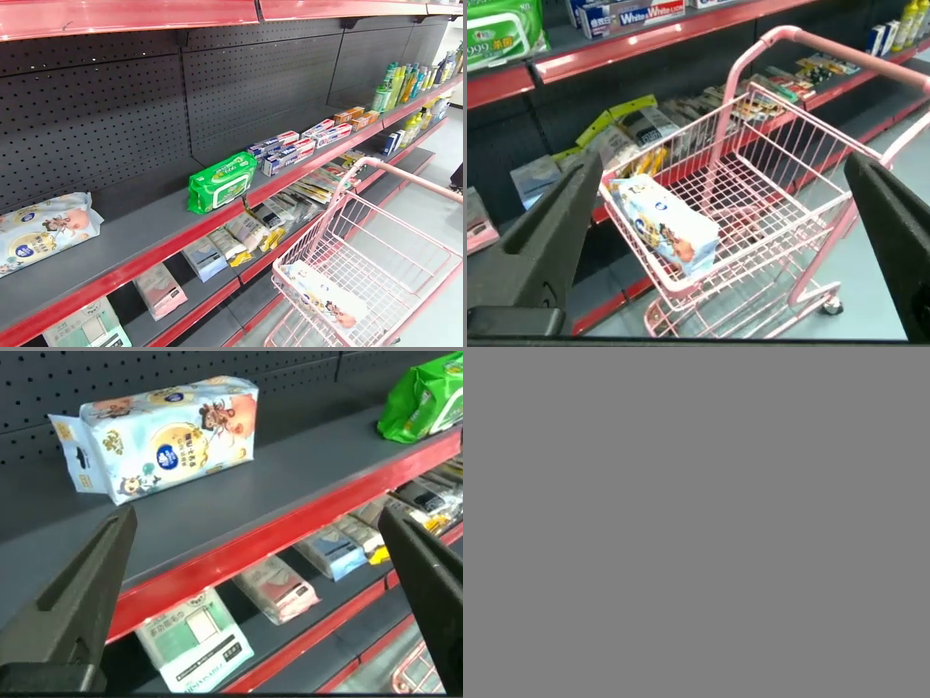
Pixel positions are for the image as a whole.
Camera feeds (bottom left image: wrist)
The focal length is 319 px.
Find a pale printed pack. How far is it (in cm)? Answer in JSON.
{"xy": [164, 438], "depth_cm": 38.4}
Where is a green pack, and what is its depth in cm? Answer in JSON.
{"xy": [434, 394], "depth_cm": 45.0}
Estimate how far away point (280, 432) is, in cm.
55.2
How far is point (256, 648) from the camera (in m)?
0.710
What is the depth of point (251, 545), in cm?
37.5
